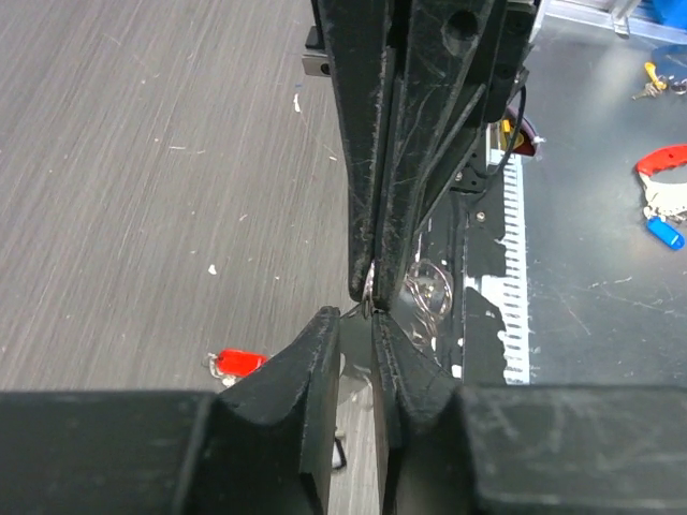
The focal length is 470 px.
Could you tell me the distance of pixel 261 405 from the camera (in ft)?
0.24

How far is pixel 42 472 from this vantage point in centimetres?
3.2

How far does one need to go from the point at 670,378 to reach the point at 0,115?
2.475ft

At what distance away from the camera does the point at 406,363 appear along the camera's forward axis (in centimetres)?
9.5

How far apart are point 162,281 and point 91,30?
1.165ft

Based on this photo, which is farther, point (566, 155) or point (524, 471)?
point (566, 155)

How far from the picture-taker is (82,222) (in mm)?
464

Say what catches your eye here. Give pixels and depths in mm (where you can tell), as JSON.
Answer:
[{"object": "keyring", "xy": [428, 292]}, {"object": "red-headed key", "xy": [238, 364], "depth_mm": 414}]

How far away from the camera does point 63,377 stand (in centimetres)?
40.0

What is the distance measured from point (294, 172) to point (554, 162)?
1.044 feet

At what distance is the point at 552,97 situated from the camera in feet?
2.01

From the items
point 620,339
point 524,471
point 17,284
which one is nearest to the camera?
point 524,471

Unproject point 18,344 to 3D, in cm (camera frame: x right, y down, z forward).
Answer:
(-28.1, 7.6, 40.8)

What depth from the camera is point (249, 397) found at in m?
0.08

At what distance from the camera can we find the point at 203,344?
42.3 centimetres

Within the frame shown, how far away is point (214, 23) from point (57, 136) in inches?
9.62

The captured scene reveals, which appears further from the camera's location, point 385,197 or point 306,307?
point 306,307

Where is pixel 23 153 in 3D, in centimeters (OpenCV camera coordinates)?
(-33.3, -10.8, 49.0)
